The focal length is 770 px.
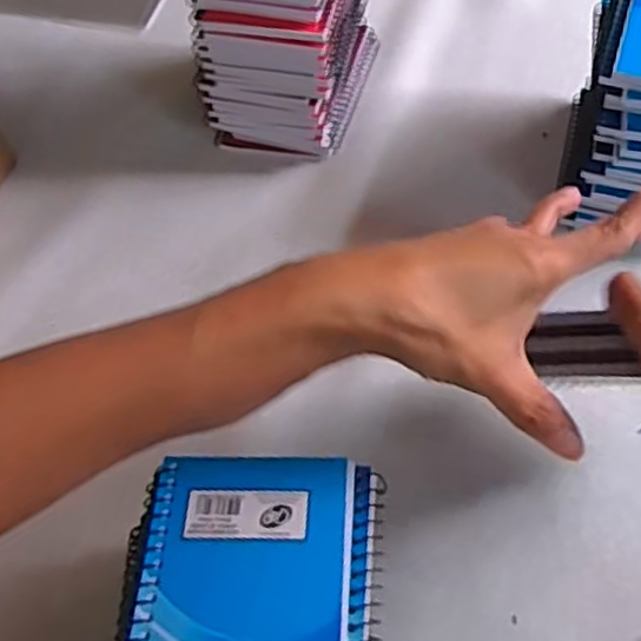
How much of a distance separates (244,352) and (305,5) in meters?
0.27

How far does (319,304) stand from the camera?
277mm

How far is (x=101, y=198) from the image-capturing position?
0.58 metres

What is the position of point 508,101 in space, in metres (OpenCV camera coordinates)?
(0.155, -0.179, 0.598)

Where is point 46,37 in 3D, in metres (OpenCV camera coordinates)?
(-0.246, -0.257, 0.675)

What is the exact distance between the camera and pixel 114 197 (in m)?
0.58

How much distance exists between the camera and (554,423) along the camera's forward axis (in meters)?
0.32

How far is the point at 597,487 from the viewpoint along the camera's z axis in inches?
17.67

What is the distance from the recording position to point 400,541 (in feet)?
1.47

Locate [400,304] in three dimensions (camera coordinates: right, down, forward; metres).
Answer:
(0.030, -0.007, 0.282)

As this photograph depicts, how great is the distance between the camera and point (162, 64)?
664 mm

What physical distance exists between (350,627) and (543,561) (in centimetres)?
15.2

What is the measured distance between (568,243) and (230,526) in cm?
18.2

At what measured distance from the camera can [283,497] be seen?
13.64 inches

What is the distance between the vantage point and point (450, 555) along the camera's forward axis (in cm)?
44.2
